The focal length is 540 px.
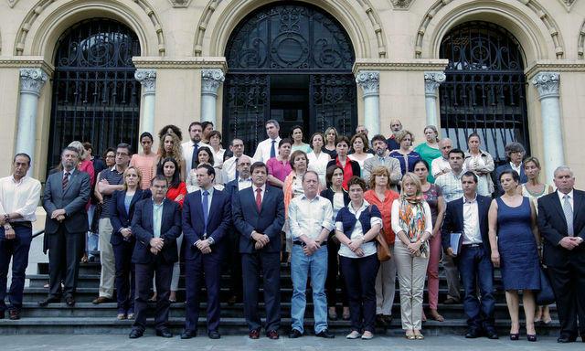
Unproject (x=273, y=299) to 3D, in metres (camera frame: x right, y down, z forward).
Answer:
(-0.22, 1.47, 6.41)

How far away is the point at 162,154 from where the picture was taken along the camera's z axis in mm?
7750

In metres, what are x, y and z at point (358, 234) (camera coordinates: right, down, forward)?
(0.80, 0.71, 6.50)

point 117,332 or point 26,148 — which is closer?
point 117,332

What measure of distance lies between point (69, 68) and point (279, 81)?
195 inches

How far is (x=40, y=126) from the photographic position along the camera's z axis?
1227cm

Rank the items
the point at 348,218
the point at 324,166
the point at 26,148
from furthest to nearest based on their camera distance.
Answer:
the point at 26,148
the point at 324,166
the point at 348,218

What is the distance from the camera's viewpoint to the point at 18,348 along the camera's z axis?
5.58 m

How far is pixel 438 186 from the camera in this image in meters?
7.52

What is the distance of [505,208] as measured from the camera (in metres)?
6.64

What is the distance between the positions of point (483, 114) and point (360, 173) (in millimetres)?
6119

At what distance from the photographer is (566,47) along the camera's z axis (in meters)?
12.3

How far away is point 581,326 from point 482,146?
6.94 meters

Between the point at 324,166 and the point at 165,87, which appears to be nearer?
the point at 324,166

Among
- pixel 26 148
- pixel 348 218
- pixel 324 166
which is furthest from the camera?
pixel 26 148

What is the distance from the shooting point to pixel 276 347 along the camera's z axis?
5.62 metres

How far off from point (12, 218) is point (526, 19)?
1142 cm

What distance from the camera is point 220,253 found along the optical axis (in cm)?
658

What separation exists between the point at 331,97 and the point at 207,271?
719 centimetres

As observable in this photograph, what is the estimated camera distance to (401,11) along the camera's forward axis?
12492 mm

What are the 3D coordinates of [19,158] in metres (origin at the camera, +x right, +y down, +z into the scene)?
(-3.67, -0.23, 7.27)

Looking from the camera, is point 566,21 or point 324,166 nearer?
point 324,166

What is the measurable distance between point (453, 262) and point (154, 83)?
7.85m
